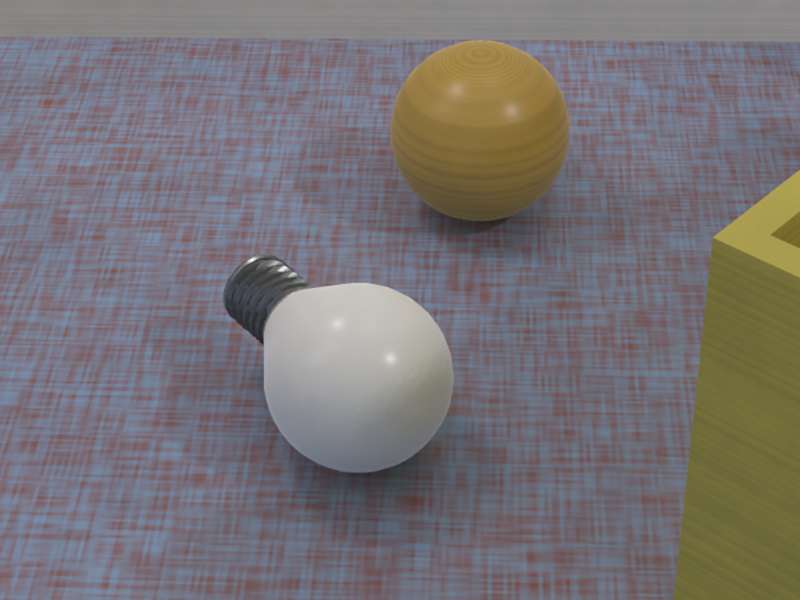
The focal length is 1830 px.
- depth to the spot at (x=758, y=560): 43.2 centimeters.
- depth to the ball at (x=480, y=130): 64.5 centimeters.
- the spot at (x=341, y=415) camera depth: 54.7 centimeters.
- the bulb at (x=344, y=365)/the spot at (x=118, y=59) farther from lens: The spot at (x=118, y=59).
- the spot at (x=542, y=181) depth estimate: 66.3 centimeters.
